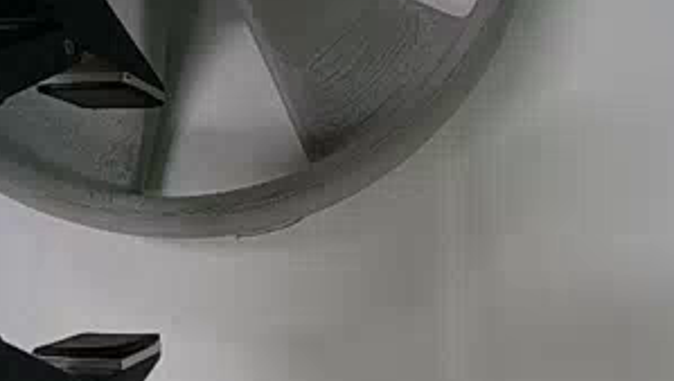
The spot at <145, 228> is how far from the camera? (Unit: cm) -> 19.3 cm
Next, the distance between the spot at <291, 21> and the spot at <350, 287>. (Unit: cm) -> 12.4 cm
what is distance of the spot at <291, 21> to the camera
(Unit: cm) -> 22.5 cm
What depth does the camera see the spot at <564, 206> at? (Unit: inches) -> 8.8 in
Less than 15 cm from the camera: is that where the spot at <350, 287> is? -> No
